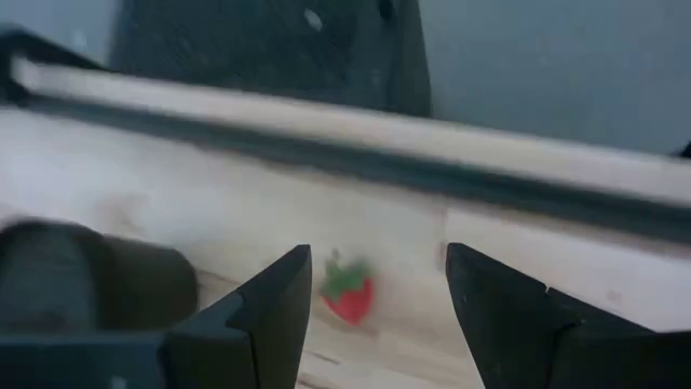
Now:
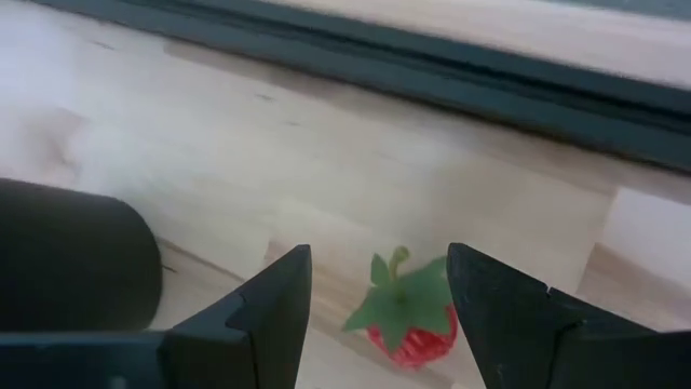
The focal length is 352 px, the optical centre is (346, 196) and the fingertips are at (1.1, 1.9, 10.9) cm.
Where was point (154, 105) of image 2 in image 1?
[190, 184]
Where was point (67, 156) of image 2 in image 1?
[131, 218]
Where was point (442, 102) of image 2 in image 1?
[359, 174]
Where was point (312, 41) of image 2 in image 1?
[288, 146]
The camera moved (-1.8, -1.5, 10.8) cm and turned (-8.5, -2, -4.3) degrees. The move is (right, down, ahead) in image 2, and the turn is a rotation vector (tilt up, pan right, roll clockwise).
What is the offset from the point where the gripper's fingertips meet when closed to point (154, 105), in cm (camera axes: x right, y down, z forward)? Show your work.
Same point in image 1: (190, 184)
Lens distortion: small
With the camera's turn undone = (190, 184) rotated by (8.5, 2, 4.3) degrees = (205, 120)
Shift in x = 205 − 154 = 51 px
Pixels from centre = 205 − 346 = -141 px
Depth = (focal length × move right − pixels from centre × move ahead) ÷ shift = (352 × (-1.8) − (-141) × 10.8) ÷ 51 = (-633.6 − (-1522.8)) ÷ 51 = 889.2 ÷ 51 = 17.4 cm
Right of the camera = (x − centre x) × depth ÷ focal length = (154 − 346) × 17.4 ÷ 352 = -9.5 cm
Down from the camera = (y − centre y) × depth ÷ focal length = (105 − 196) × 17.4 ÷ 352 = -4.5 cm
Offset = (right, down, depth) − fingertips = (-9.5, -4.5, 17.4) − (1.1, 1.9, 10.9) = (-10.6, -6.4, 6.5) cm
Between the fingers? no
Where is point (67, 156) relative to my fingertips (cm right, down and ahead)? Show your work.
Same point in image 1: (131, 218)
Lens distortion: small
With the camera's turn undone = (131, 218) rotated by (8.5, 2, 4.3) degrees = (147, 150)
Shift in x = 147 − 67 = 80 px
Pixels from centre = 147 − 346 = -199 px
Depth = (focal length × move right − pixels from centre × move ahead) ÷ shift = (352 × (-1.8) − (-199) × 10.8) ÷ 80 = (-633.6 − (-2149.2)) ÷ 80 = 1515.6 ÷ 80 = 18.9 cm
Right of the camera ≈ -15.2 cm
Down from the camera ≈ -2.2 cm
Offset = (right, down, depth) − fingertips = (-15.2, -2.2, 18.9) − (1.1, 1.9, 10.9) = (-16.3, -4.1, 8.0) cm
Between the fingers? no
